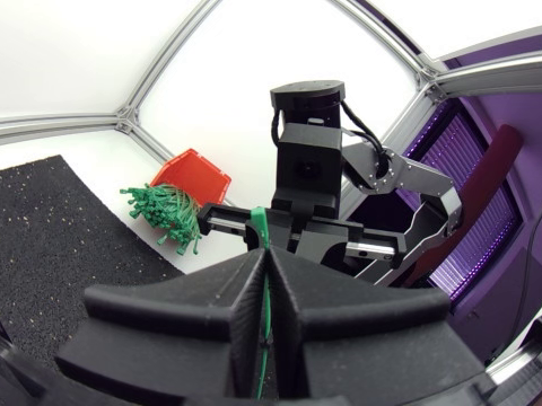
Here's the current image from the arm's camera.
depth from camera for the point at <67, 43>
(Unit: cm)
31.7 centimetres
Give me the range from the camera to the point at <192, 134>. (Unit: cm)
75.6 centimetres
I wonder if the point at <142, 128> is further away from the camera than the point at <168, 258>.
Yes
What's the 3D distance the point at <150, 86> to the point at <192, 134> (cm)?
22.1 centimetres
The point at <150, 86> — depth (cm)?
69.6 centimetres
